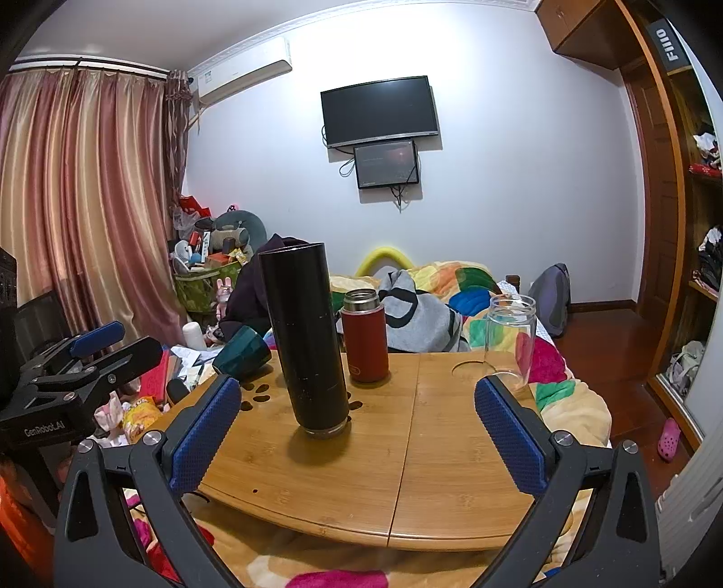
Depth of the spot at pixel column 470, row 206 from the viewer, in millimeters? 1670mm
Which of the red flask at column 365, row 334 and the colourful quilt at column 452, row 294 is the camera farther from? The colourful quilt
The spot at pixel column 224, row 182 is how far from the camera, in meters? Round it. 1.99m
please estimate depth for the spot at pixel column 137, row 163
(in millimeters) 1422mm
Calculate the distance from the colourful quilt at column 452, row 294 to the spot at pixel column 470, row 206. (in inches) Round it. 40in
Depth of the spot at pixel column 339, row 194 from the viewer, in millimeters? 1848mm
